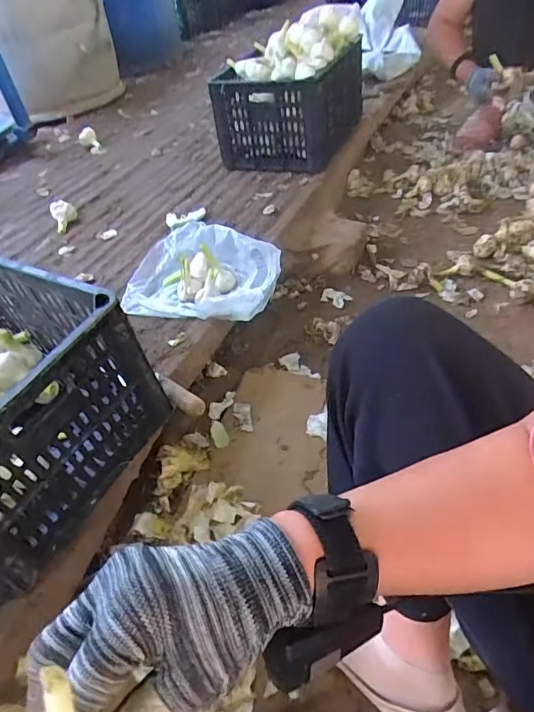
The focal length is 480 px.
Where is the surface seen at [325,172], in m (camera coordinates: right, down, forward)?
(0.148, -0.464, 1.208)

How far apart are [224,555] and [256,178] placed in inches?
45.28

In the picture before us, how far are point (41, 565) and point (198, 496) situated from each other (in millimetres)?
219

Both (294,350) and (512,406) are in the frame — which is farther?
(294,350)

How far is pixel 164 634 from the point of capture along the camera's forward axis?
199mm

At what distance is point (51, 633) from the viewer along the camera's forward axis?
206mm

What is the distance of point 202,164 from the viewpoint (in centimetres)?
139.0

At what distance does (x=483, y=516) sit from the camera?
271 millimetres

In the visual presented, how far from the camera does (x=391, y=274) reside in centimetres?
104.4

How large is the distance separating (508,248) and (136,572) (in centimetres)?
102.0

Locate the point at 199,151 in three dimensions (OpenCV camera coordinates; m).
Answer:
(-0.205, -0.622, 1.449)

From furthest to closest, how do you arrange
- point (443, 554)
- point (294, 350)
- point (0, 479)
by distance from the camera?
point (294, 350), point (0, 479), point (443, 554)

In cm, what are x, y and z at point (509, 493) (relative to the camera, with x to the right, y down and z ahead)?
(14.0, 8.0, 27.7)

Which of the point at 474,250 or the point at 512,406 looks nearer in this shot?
the point at 512,406

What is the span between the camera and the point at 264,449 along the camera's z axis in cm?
78.8

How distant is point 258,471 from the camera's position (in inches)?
29.87

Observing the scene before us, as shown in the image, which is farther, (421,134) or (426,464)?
(421,134)

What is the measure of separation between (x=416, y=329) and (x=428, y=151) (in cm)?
118.0

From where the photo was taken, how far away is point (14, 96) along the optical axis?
1.520 meters

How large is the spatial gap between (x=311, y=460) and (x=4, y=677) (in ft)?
1.548

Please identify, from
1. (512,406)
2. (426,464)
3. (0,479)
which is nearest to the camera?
(426,464)

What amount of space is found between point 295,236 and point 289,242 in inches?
0.80

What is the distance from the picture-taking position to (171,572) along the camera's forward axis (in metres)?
0.213
